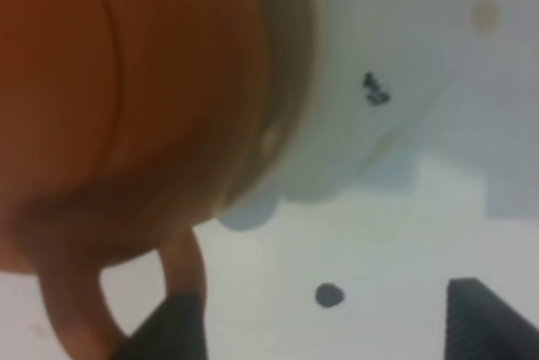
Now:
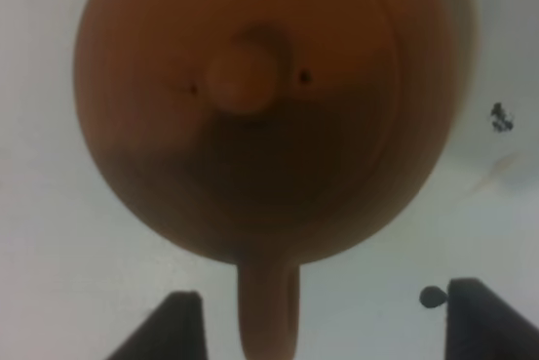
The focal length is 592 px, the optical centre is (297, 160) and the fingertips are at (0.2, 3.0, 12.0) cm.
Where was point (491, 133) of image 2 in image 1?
[367, 107]
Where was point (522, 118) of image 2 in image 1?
[399, 88]
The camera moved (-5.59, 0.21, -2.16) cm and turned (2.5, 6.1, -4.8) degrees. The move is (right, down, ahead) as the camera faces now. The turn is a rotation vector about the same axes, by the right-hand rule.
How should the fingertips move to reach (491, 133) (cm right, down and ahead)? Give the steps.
Same point in image 1: (367, 107)
Lens distortion: small
With the camera's turn undone = (367, 107) rotated by (-2.5, -6.1, 4.8) degrees = (307, 137)
Shift in x = 307 − 491 = -184 px
Pixels from centre = 307 − 297 = 10 px
Depth = (focal length × move right − pixels from centre × move ahead) ÷ shift = (592 × (-5.59) − 10 × (-2.16)) ÷ (-184) = (-3309.28 − (-21.6)) ÷ (-184) = -3287.68 ÷ (-184) = 17.9 cm
Right of the camera = (x − centre x) × depth ÷ focal length = (491 − 297) × 17.9 ÷ 592 = 5.9 cm
Down from the camera = (y − centre y) × depth ÷ focal length = (133 − 160) × 17.9 ÷ 592 = -0.8 cm
Offset = (right, down, depth) − fingertips = (5.9, -0.8, 17.9) − (0.2, 3.0, 12.0) = (5.7, -3.8, 5.9) cm
Between the fingers? no
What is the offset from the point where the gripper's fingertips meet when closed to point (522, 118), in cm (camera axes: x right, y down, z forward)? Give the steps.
Same point in image 1: (399, 88)
Lens distortion: small
With the camera's turn undone = (399, 88) rotated by (-2.5, -6.1, 4.8) degrees = (339, 121)
Shift in x = 339 − 522 = -183 px
Pixels from centre = 339 − 297 = 42 px
Depth = (focal length × move right − pixels from centre × move ahead) ÷ shift = (592 × (-5.59) − 42 × (-2.16)) ÷ (-183) = (-3309.28 − (-90.72)) ÷ (-183) = -3218.56 ÷ (-183) = 17.6 cm
Right of the camera = (x − centre x) × depth ÷ focal length = (522 − 297) × 17.6 ÷ 592 = 6.7 cm
Down from the camera = (y − centre y) × depth ÷ focal length = (118 − 160) × 17.6 ÷ 592 = -1.2 cm
Offset = (right, down, depth) − fingertips = (6.7, -1.2, 17.6) − (0.2, 3.0, 12.0) = (6.5, -4.2, 5.6) cm
Between the fingers? no
